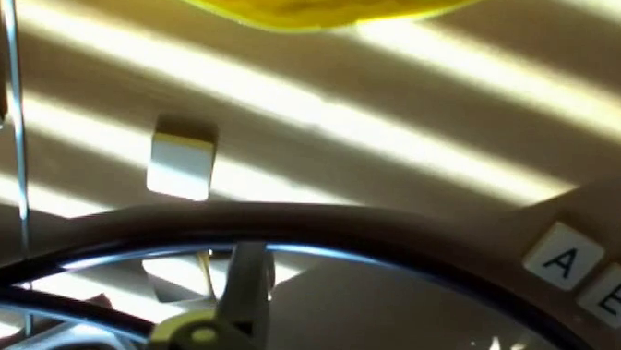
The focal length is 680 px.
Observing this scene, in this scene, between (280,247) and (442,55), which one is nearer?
(442,55)

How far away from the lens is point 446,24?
7.33 inches

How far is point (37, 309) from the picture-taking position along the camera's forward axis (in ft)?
0.72

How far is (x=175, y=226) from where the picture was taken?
22.0 centimetres

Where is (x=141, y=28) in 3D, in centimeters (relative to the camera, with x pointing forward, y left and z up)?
(19.3, 4.7, 4.1)

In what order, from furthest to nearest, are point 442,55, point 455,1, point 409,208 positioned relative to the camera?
point 409,208
point 442,55
point 455,1

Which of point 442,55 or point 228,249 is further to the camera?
point 228,249

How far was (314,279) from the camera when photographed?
0.23 m

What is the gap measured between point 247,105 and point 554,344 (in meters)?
0.13

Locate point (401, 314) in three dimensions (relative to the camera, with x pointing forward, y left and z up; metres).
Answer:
(0.231, -0.031, -0.048)

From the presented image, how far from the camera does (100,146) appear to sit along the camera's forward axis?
0.21 m

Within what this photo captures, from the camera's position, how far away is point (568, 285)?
0.22 metres

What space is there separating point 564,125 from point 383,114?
0.174 feet

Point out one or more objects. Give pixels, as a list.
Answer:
- cord (376, 246)

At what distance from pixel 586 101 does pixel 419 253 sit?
0.227 feet

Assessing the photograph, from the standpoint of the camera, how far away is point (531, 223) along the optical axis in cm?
21.3

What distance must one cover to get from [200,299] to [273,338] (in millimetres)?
31

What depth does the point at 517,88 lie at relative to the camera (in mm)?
193
